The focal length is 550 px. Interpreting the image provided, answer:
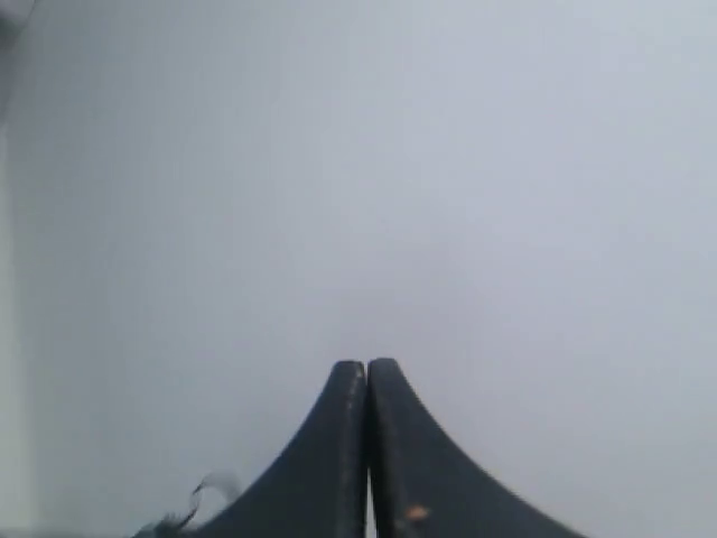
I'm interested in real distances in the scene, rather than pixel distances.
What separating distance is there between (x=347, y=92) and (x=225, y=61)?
0.090m

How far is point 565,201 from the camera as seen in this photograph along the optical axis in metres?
0.288

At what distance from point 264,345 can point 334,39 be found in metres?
0.192

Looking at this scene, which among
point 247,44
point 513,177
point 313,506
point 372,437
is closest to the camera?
point 313,506

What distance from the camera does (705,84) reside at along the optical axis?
28.0 centimetres

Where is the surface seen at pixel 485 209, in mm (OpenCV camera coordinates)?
(70, -20, 298)

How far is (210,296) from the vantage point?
338 mm

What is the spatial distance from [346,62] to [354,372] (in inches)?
10.60

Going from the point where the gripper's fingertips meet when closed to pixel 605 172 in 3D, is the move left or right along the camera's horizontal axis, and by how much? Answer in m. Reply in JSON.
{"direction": "right", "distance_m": 0.126}

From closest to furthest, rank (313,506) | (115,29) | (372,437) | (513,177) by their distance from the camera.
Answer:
1. (313,506)
2. (372,437)
3. (513,177)
4. (115,29)

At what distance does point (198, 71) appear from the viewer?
0.369 meters

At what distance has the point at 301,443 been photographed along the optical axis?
0.084 m

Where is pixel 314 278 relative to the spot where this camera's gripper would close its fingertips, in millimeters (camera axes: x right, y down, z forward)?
(-26, -15, 200)

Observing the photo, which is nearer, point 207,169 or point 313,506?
point 313,506

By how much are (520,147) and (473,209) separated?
42 mm

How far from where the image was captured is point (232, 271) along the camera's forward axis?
13.24 inches

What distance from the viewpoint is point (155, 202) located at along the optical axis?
360 mm

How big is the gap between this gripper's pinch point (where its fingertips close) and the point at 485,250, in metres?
0.189

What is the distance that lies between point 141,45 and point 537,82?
265mm

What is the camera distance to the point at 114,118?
38.1 centimetres

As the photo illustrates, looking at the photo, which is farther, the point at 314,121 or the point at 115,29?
the point at 115,29

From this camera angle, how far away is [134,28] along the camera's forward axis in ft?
1.277

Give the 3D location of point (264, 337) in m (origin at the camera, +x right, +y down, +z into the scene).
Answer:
(-0.054, 0.053, 0.323)

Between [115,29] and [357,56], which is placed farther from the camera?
[115,29]

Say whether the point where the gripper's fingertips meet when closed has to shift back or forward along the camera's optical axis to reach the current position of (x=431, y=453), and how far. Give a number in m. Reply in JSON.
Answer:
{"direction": "back", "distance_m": 0.040}

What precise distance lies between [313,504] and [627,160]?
0.270 meters

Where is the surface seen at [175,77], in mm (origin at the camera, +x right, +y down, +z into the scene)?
(-122, -113, 373)
